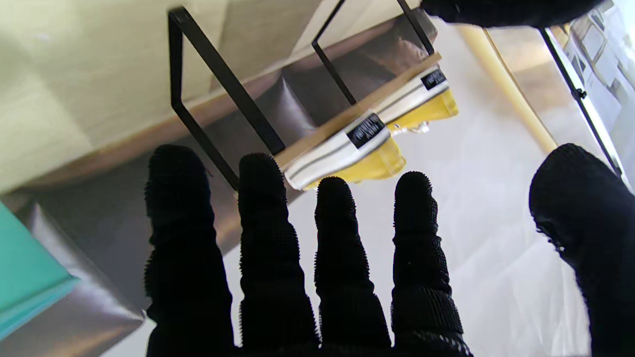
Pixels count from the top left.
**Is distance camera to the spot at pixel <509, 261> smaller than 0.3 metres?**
Nope.

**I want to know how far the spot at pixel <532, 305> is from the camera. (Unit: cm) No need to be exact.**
64 centimetres.

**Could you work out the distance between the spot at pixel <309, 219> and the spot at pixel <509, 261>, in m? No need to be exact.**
0.49 metres.

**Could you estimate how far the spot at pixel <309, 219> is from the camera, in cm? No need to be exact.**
53 centimetres.

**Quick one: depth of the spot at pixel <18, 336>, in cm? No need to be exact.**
31 centimetres.

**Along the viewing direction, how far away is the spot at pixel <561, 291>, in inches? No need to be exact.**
28 inches.

